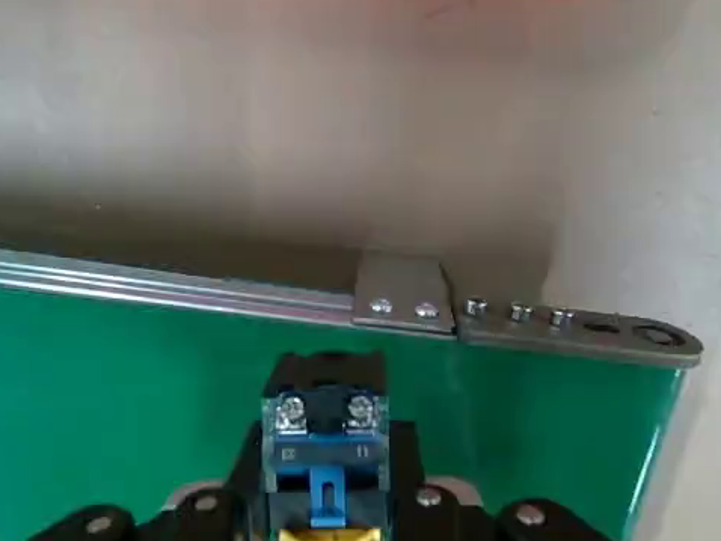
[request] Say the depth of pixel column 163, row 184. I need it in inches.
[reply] 9.7 in
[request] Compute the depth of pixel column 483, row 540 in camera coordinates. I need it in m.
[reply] 0.105 m
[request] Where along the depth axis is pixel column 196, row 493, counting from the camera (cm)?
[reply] 11.3 cm
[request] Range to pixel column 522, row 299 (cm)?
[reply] 25.5 cm
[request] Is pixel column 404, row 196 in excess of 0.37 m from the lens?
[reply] No
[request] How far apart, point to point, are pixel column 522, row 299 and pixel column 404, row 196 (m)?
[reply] 0.069 m
